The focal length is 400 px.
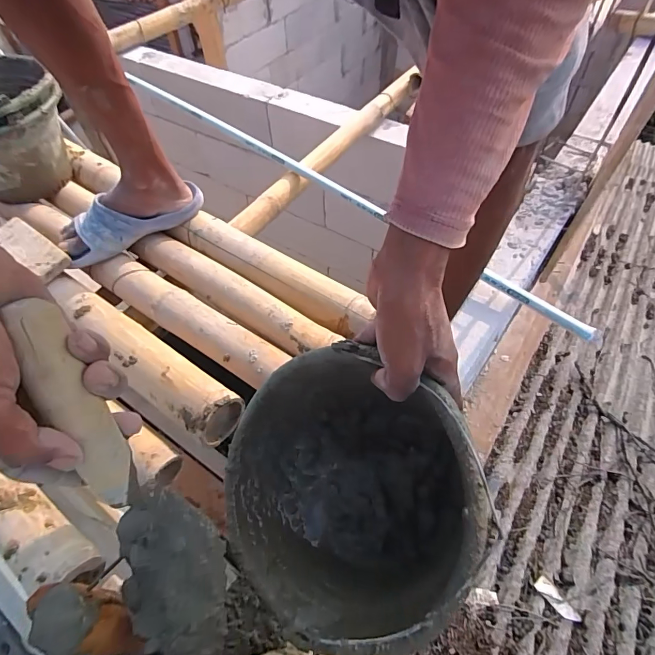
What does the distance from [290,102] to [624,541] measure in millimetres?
1637

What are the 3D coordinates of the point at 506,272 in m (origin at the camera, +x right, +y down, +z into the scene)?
(0.359, -0.109, 0.822)

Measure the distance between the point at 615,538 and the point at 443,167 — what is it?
4.656ft

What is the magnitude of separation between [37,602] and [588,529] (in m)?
1.42

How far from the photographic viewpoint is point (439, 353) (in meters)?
0.30

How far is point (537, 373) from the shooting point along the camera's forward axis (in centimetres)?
161.4

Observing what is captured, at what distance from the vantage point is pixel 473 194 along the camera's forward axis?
26.1cm

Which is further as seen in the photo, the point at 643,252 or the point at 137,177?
the point at 643,252

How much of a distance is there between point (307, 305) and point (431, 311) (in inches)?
14.76

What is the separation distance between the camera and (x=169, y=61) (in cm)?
135.1

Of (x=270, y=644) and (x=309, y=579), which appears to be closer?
(x=309, y=579)

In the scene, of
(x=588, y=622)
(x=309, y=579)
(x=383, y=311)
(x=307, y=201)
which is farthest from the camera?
(x=307, y=201)

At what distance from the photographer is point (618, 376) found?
161.8cm

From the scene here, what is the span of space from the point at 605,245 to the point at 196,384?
8.016 feet

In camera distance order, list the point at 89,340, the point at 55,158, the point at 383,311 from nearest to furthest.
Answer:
1. the point at 89,340
2. the point at 383,311
3. the point at 55,158

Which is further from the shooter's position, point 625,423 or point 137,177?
point 625,423

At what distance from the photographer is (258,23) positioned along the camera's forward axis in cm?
236.7

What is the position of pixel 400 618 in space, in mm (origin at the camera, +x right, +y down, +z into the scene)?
(65, 257, 344)

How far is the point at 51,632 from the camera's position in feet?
0.89

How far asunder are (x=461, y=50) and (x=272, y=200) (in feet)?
2.26

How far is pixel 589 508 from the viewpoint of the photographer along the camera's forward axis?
124.9 cm

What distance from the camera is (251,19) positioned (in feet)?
7.54

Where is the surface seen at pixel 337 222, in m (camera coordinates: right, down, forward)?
(0.035, -0.367, 1.432)
